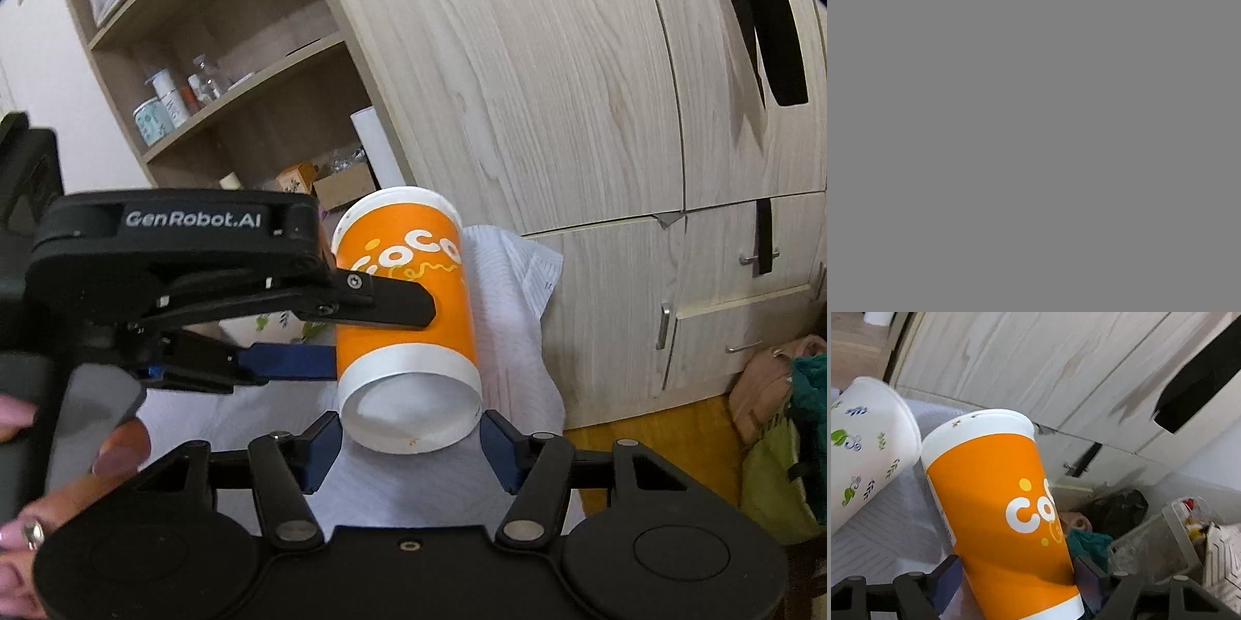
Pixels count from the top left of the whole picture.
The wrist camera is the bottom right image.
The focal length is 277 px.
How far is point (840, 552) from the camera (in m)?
0.141
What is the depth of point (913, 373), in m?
0.405
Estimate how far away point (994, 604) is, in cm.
13.9
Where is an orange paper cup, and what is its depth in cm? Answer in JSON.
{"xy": [1001, 523], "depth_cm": 14.3}
